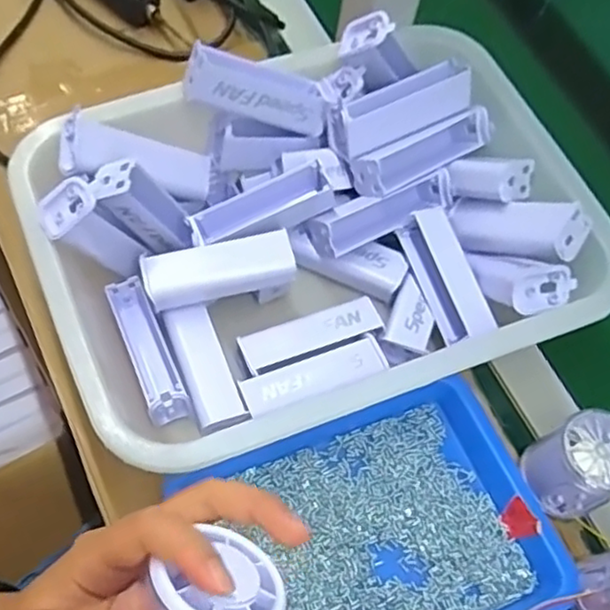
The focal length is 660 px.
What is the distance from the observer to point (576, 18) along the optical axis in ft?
2.604

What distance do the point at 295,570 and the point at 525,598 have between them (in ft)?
0.476

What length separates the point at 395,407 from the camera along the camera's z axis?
46.6cm

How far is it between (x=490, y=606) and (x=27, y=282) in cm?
39.4

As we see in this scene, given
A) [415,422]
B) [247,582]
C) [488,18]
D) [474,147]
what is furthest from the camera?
[488,18]

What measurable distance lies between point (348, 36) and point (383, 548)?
0.351 meters

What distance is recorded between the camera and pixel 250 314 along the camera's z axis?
501 millimetres

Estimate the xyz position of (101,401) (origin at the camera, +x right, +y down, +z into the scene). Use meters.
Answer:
(-0.117, 0.056, 0.370)

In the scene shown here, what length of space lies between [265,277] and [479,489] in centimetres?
20.3

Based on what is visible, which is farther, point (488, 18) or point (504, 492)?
point (488, 18)

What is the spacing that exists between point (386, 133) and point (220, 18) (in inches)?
10.17

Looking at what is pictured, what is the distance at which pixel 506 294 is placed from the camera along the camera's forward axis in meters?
0.443

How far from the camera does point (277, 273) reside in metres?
0.460

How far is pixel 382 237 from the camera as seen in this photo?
50.5 cm

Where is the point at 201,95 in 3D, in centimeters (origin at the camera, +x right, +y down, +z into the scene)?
(-7.1, -13.5, 47.8)

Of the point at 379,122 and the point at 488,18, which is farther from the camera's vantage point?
the point at 488,18

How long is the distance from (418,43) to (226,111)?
0.502 ft

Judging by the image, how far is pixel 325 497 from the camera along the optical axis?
1.388ft

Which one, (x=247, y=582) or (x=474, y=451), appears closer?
(x=247, y=582)

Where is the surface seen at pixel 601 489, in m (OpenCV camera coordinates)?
(0.180, 0.115, 0.403)

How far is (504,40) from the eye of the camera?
83.4 centimetres

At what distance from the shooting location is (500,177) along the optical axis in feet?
1.600

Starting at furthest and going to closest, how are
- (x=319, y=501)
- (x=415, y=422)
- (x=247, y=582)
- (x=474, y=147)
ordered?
(x=474, y=147) > (x=415, y=422) > (x=319, y=501) > (x=247, y=582)
